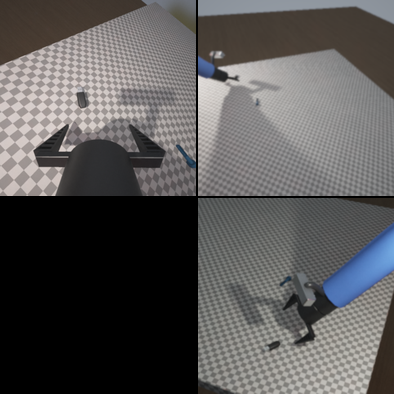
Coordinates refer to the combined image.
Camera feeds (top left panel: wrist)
the bolt seen at x=188, y=161 in-plane gripper correction: 7.1 inches right, 3.7 inches down
tool tip to the plug seen at x=81, y=98: 2.3 inches
fingertip plane to the bolt seen at x=188, y=161: 0.5 inches
